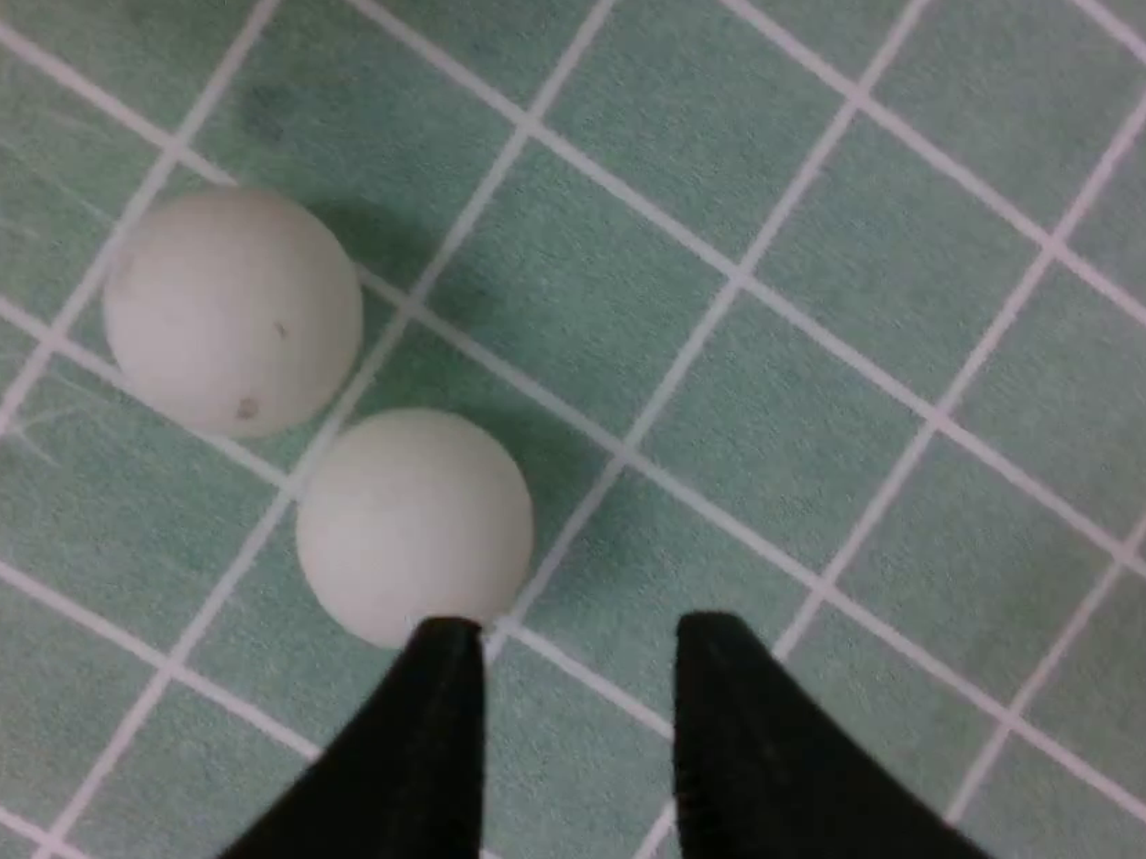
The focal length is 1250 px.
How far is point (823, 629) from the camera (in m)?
0.246
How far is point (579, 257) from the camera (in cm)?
23.0
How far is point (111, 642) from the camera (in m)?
0.228
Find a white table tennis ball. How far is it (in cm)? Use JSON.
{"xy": [413, 525], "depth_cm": 19.6}
